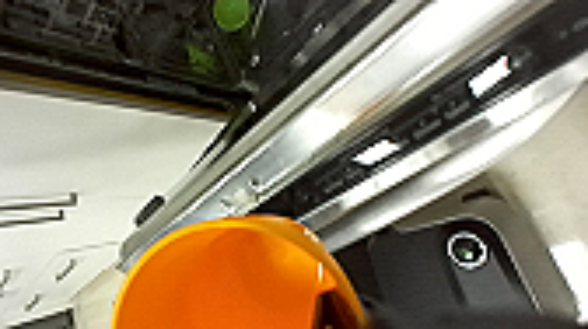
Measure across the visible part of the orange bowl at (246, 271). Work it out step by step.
Real size ≈ 8.4 cm
Edge pixels: (131, 271), (341, 271)
Size in the image = 341 − 131 = 210 px
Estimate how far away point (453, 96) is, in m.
0.24
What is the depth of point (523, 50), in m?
0.22
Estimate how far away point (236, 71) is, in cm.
97.5
